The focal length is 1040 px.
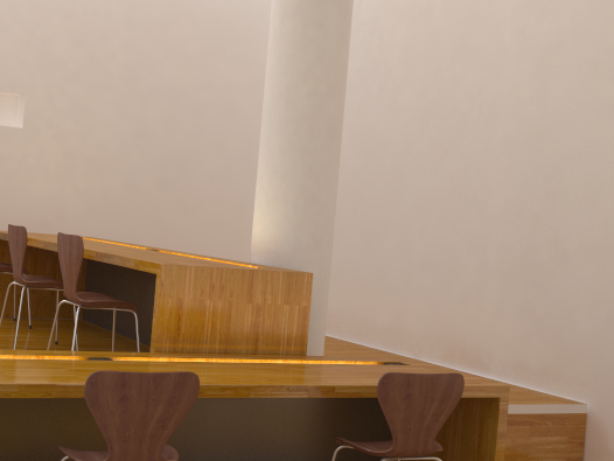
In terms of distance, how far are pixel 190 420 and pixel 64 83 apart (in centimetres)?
415

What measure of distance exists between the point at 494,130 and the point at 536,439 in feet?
6.48

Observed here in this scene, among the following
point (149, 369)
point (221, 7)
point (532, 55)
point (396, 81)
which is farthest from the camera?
point (221, 7)

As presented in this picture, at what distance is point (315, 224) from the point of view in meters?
5.28

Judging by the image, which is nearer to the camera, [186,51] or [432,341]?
[432,341]

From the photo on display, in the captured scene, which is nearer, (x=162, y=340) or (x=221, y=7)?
(x=162, y=340)

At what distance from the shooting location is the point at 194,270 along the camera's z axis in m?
4.49

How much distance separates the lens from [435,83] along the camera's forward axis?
7030 mm

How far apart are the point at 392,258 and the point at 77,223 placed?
248cm

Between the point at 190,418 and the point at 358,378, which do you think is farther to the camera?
the point at 190,418

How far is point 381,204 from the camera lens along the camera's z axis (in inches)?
295

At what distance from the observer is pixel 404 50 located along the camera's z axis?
7.37m

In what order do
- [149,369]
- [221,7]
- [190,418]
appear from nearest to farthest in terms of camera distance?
[149,369] → [190,418] → [221,7]

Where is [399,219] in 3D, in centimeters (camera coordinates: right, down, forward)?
(64, -7, 728)

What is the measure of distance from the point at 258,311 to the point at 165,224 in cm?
382

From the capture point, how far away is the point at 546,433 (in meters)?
5.54

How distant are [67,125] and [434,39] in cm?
287

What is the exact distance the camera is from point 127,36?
809 centimetres

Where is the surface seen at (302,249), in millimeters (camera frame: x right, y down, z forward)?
(-23, 94, 5261)

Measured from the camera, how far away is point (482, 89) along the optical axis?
6.62 m

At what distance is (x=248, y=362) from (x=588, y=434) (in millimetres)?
2199

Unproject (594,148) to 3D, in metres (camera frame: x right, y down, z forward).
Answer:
(1.57, -0.45, 5.77)

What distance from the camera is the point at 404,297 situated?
717 cm
